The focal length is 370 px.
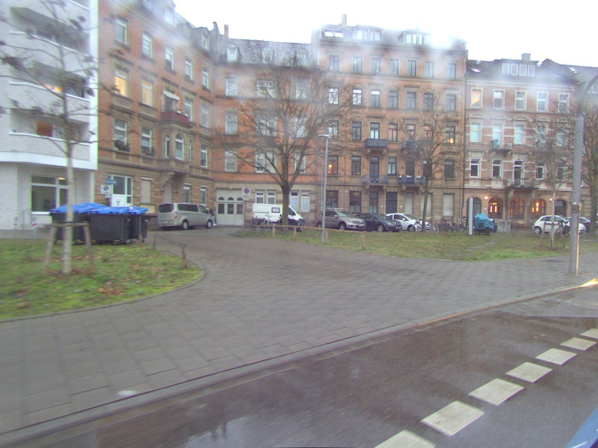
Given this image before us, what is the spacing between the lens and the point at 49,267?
8.62 metres

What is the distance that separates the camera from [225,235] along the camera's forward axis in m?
22.2

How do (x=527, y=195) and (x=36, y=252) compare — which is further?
(x=527, y=195)

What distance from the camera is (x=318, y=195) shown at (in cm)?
3824

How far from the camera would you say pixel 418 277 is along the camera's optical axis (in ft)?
27.5

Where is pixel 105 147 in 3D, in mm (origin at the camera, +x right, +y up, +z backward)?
(-13204, 5048, -26017)

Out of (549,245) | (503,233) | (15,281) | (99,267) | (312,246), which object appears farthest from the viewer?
(503,233)

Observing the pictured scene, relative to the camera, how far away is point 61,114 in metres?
6.34

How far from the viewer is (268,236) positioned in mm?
19946

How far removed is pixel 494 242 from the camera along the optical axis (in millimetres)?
18264

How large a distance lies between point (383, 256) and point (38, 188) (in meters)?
27.4

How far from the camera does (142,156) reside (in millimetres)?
29067

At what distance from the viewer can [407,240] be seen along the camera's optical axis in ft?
59.6

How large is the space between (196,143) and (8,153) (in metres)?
15.2

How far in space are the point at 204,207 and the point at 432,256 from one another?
845 inches

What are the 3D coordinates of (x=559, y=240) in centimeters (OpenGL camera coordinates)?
(1434, -90, -1980)

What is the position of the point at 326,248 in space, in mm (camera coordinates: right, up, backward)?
(1064, -889, -13921)

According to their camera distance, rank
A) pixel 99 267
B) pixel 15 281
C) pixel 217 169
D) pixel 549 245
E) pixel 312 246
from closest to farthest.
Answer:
pixel 15 281, pixel 99 267, pixel 312 246, pixel 549 245, pixel 217 169

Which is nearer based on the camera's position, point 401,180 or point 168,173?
point 168,173

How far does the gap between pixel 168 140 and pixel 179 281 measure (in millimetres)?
27683

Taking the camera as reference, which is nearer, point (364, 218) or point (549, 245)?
point (549, 245)

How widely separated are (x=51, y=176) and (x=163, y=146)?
8.59 meters

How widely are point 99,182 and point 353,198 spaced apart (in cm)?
2676
